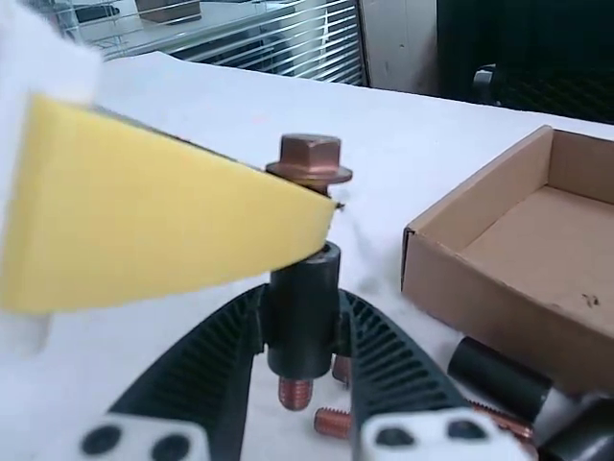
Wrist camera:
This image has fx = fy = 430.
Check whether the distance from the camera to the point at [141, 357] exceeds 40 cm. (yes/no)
no
